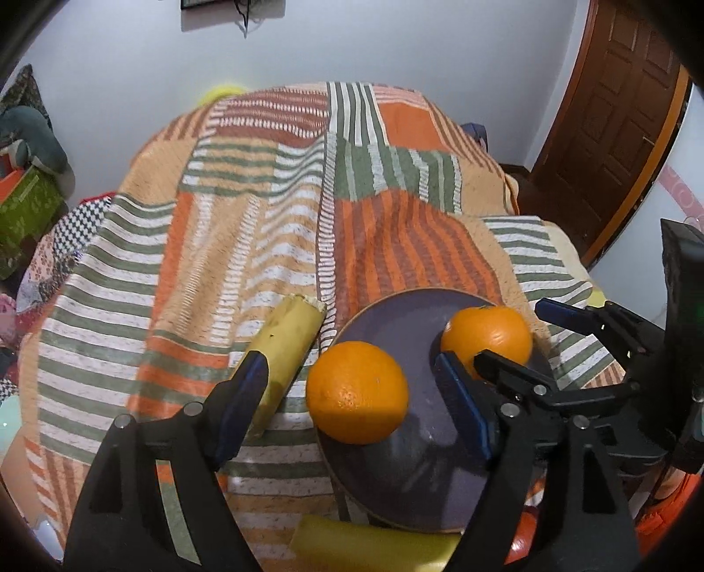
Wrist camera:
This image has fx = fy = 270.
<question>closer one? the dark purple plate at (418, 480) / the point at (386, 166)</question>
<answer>the dark purple plate at (418, 480)</answer>
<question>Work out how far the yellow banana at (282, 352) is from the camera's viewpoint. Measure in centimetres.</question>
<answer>16.9 centimetres</answer>
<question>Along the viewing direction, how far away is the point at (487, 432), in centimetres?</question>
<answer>6.3 centimetres</answer>
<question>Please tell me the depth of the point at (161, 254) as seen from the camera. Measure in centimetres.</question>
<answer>22.8 centimetres</answer>
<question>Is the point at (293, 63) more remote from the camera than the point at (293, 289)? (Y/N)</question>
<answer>Y</answer>
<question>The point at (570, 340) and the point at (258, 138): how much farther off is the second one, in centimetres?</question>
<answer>9.9 centimetres</answer>
